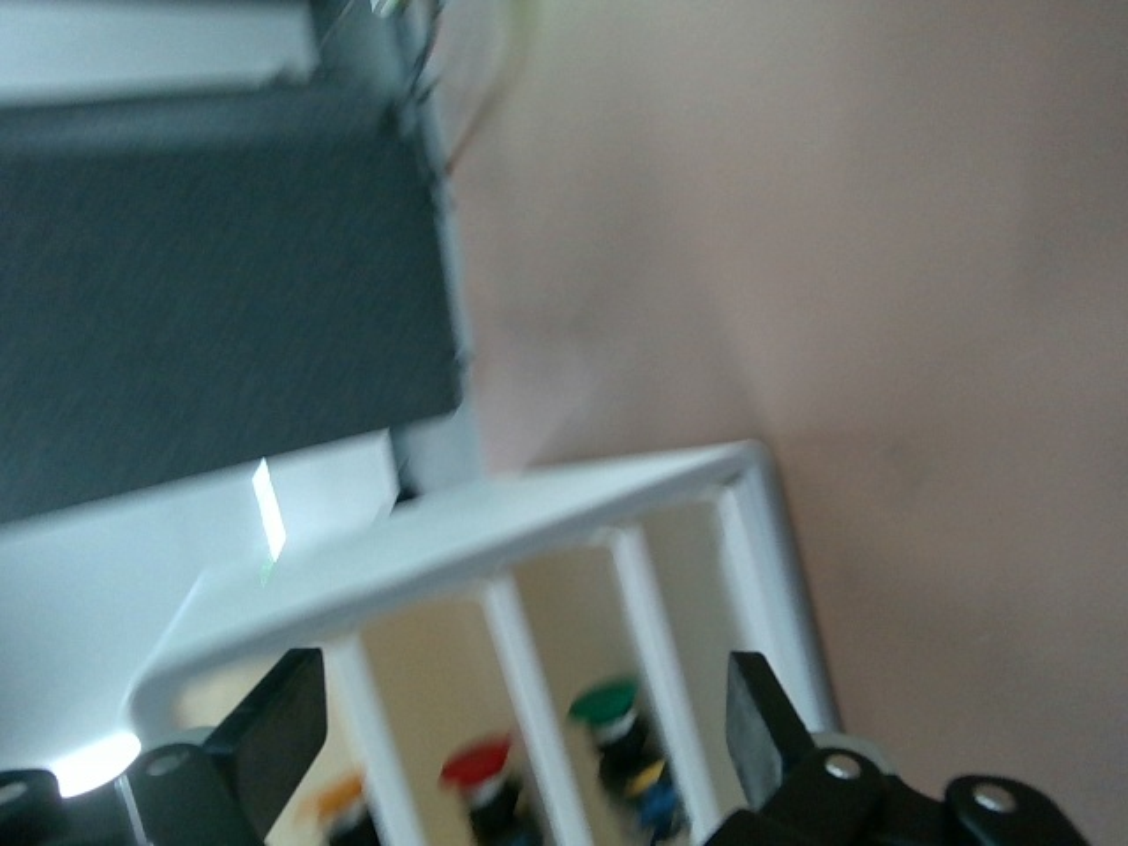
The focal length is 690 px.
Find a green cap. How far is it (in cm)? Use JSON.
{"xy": [605, 704], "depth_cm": 35.1}
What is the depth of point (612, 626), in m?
0.35
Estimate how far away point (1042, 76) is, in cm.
20.7
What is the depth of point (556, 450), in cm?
58.5
